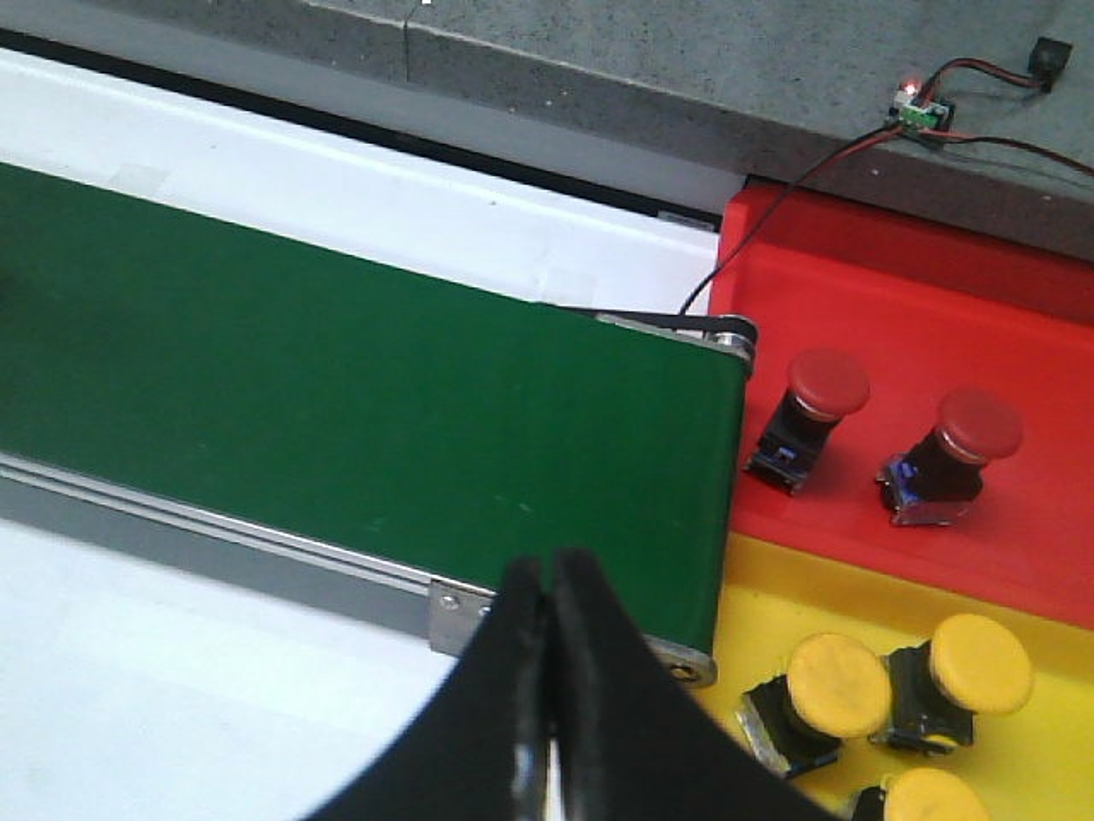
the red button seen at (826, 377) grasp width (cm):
4
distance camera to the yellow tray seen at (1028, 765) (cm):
37
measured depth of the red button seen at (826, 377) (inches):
15
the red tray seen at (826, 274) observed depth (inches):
21
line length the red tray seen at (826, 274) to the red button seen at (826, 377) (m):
0.17
